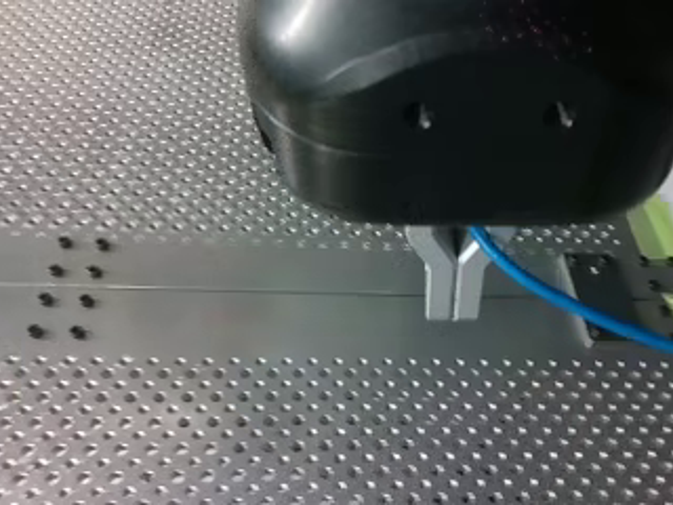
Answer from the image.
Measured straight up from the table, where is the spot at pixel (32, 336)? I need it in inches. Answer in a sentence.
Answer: Its height is 0 inches.
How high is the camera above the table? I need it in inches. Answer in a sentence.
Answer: It's 17 inches up.
